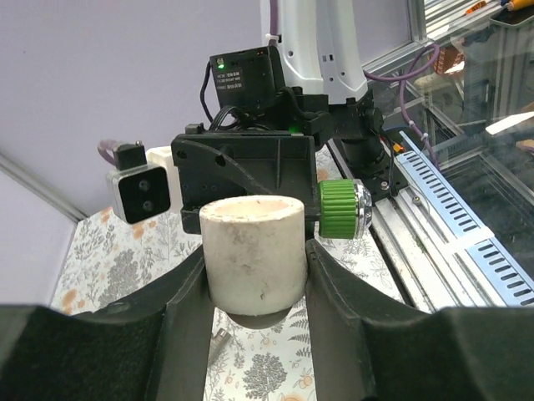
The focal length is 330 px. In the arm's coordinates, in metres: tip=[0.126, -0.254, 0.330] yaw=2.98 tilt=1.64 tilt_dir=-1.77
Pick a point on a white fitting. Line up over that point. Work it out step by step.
White fitting: at (253, 234)
Going straight down, the gripper lands at: (260, 245)
Error right in the picture ≈ 0.014 m (measured in the arm's xy plane; from this camera angle, the point appears left of the landing spot)
Error up in the picture ≈ -0.023 m (measured in the arm's xy plane; from this camera angle, the point appears above the landing spot)
Picture right, in the arm's axes = (cos(yaw), sin(yaw)) = (cos(2.98), sin(2.98)) = (-0.987, 0.161)
Picture up, in the arm's axes = (-sin(yaw), cos(yaw)) = (-0.161, -0.987)
Move = error right * picture right + error up * picture up = 0.014 * (-0.987, 0.161) + (-0.023) * (-0.161, -0.987) = (-0.010, 0.025) m
New position = tip + move = (0.126, -0.254) + (-0.010, 0.025) = (0.116, -0.229) m
Distance to move = sqrt((-0.010)^2 + 0.025^2) = 0.027 m
Lined up before moving (within 0.02 m)? 0.027 >= 0.02, so no
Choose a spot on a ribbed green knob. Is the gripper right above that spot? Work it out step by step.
Ribbed green knob: at (338, 223)
Going straight down, the gripper lands at: (260, 245)
Error right in the picture ≈ 0.030 m
Error up in the picture ≈ 0.033 m
Picture right, in the arm's axes = (cos(yaw), sin(yaw)) = (cos(2.98), sin(2.98)) = (-0.987, 0.161)
Picture up, in the arm's axes = (-sin(yaw), cos(yaw)) = (-0.161, -0.987)
Move = error right * picture right + error up * picture up = 0.030 * (-0.987, 0.161) + 0.033 * (-0.161, -0.987) = (-0.035, -0.028) m
New position = tip + move = (0.126, -0.254) + (-0.035, -0.028) = (0.091, -0.282) m
Distance to move = sqrt((-0.035)^2 + (-0.028)^2) = 0.045 m
Lined up (within 0.02 m)? 0.045 >= 0.02, so no
